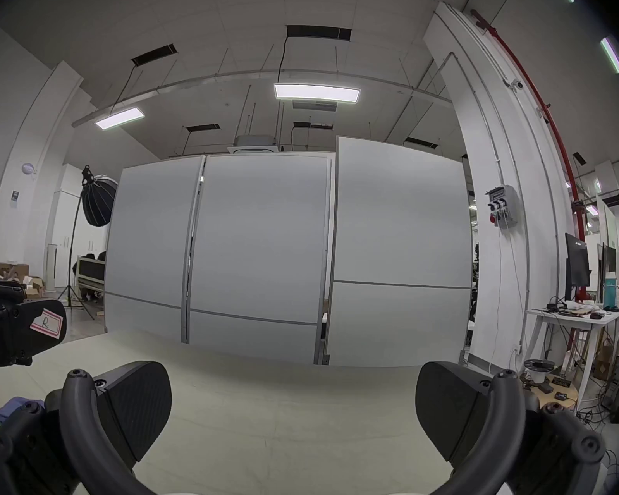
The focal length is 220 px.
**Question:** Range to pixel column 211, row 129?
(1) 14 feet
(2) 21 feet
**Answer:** 2

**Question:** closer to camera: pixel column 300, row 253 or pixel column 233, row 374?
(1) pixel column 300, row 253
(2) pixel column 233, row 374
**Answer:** 2

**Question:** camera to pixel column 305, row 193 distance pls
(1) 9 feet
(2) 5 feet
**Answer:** 2

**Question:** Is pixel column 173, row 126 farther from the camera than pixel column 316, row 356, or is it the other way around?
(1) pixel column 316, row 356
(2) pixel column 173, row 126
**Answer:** 2

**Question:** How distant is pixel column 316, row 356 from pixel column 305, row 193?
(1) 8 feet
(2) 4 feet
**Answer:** 2

